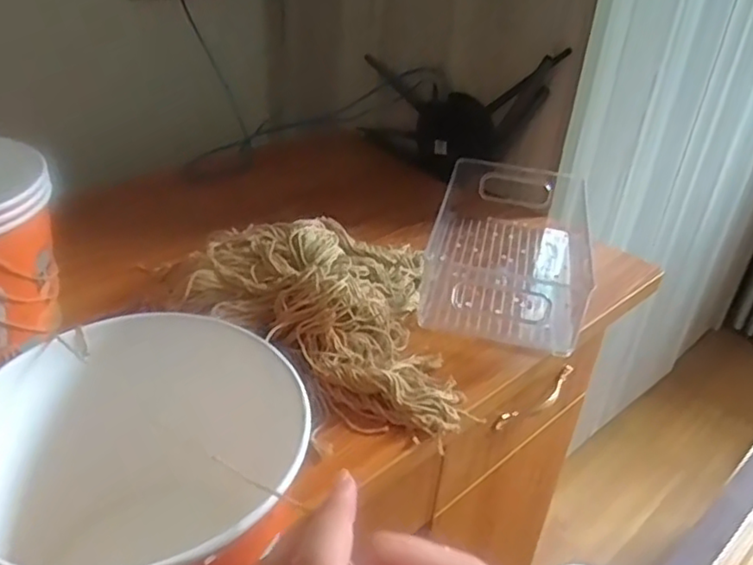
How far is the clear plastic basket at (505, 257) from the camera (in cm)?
71.1
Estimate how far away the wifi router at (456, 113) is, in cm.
87.1
